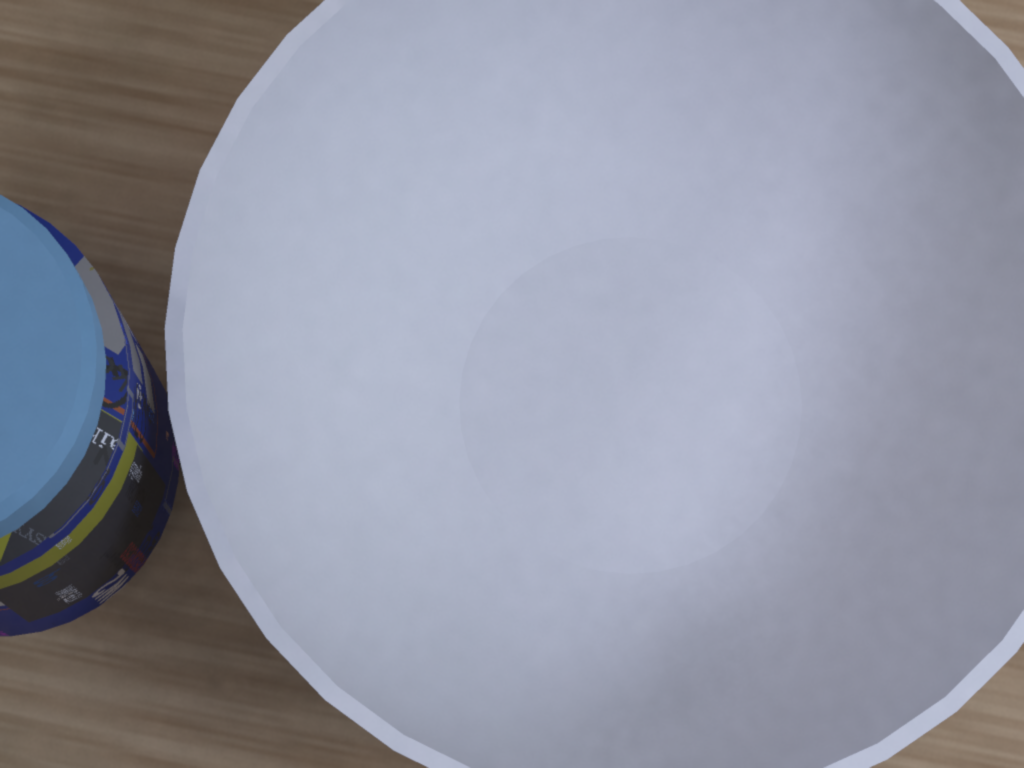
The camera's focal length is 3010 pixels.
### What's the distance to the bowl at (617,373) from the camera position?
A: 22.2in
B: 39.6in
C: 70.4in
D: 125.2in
A

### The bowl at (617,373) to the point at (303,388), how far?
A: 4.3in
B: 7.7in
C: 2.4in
C

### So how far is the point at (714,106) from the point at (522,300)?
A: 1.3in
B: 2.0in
B

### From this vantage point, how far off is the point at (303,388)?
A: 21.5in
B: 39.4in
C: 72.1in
A

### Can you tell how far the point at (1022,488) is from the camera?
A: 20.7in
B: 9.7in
A

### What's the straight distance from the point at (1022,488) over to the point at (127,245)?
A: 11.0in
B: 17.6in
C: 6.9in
C

